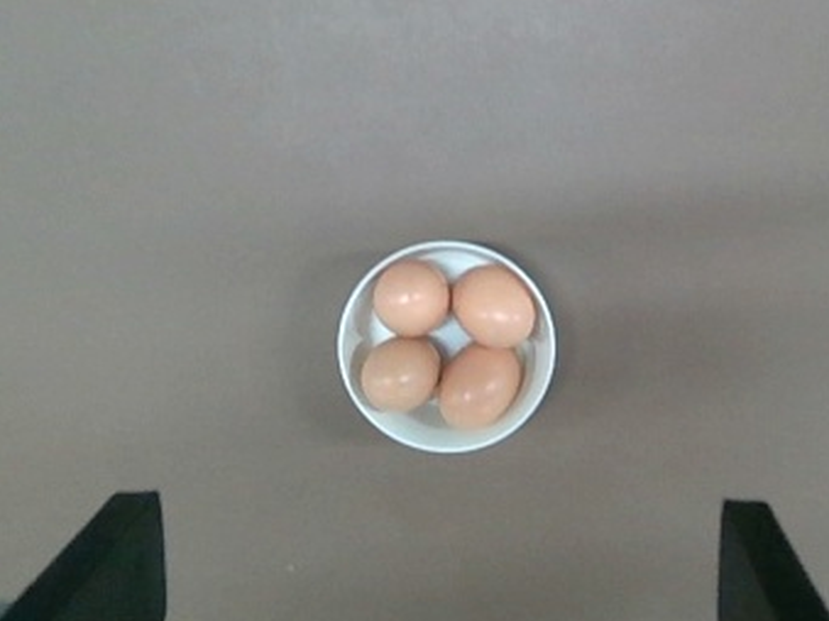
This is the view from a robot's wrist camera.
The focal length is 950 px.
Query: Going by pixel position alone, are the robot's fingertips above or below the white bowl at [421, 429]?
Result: Below.
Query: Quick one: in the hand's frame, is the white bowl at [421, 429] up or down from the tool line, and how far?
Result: 12.5 cm down.
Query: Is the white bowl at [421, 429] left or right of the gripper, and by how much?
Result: 3.7 cm left.
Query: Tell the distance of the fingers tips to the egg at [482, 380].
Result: About 35.7 cm.
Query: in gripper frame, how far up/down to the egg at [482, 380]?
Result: 9.3 cm down.
